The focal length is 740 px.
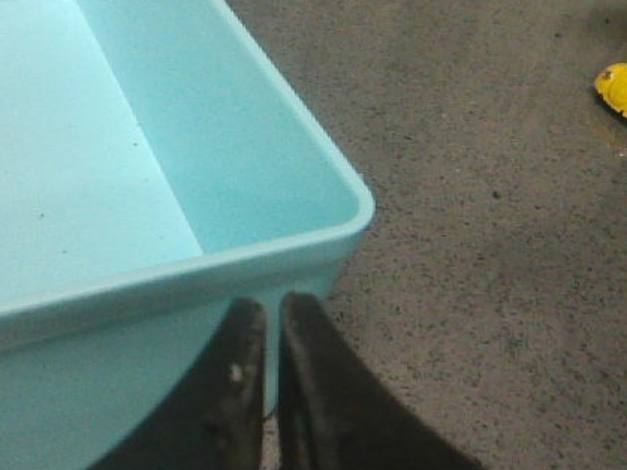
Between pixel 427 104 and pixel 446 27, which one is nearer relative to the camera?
pixel 427 104

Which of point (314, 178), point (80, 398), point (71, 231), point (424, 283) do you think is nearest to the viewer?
point (80, 398)

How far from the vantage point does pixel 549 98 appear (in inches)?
17.99

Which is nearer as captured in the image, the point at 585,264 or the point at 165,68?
the point at 165,68

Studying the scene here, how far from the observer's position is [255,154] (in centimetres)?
23.8

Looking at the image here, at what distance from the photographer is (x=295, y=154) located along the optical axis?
0.22 m

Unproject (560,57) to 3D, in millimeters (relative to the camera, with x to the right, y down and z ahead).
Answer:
(164, -118, 496)

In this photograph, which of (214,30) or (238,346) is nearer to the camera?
(238,346)

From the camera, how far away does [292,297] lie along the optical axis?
0.376 feet

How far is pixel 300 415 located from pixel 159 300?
0.297 ft

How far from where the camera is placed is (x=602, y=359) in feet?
1.03

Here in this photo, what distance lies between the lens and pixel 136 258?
288 mm

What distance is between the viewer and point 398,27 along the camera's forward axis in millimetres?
479

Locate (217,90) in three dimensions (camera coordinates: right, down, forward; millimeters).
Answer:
(-33, -50, 253)

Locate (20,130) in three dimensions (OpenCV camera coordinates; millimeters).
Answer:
(-133, -47, 326)

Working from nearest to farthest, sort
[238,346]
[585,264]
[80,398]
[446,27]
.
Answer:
[238,346]
[80,398]
[585,264]
[446,27]

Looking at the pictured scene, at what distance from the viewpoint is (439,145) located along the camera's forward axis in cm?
39.6

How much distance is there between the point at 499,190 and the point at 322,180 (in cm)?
19.5

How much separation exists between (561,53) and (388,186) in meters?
0.21

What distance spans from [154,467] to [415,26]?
1.496 feet

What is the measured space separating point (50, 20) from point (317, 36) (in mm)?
159

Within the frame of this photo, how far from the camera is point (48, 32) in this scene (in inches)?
15.00

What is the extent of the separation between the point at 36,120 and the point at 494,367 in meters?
0.23
